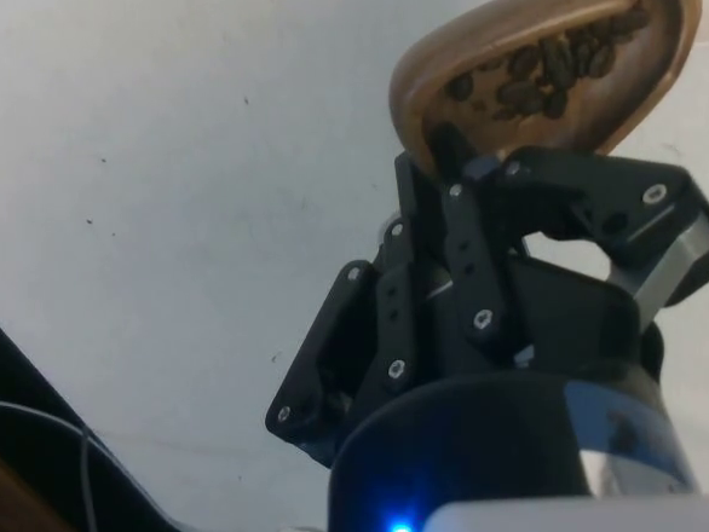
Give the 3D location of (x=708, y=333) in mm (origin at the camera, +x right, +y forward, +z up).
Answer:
(259, 545, -49)

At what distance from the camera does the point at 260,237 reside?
0.530m

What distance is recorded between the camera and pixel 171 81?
0.448 meters

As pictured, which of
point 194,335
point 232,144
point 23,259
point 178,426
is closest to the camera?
point 232,144

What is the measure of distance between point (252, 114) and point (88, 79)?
101mm

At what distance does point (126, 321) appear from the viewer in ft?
2.015

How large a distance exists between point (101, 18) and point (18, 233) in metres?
0.206

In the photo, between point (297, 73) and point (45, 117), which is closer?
point (297, 73)

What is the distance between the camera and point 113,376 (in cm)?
67.2

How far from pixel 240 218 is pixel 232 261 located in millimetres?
45

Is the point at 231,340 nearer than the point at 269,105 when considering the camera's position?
No

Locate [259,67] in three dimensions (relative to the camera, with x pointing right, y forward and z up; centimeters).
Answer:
(-5.6, 43.5, 11.7)

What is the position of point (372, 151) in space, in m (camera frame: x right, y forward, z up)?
(0.011, 0.468, 0.073)

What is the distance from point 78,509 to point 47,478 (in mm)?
70

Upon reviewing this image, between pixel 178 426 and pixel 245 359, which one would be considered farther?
pixel 178 426

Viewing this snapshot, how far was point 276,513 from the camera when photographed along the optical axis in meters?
0.819

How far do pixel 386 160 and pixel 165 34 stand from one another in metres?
0.152

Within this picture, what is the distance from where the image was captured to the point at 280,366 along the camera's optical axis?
0.634 meters

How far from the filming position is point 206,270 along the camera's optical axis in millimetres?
560

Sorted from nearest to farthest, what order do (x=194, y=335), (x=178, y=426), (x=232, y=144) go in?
(x=232, y=144) < (x=194, y=335) < (x=178, y=426)

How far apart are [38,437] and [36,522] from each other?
214mm

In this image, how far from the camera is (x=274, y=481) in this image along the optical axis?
77.2 cm

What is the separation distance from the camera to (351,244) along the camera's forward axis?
52.5 cm
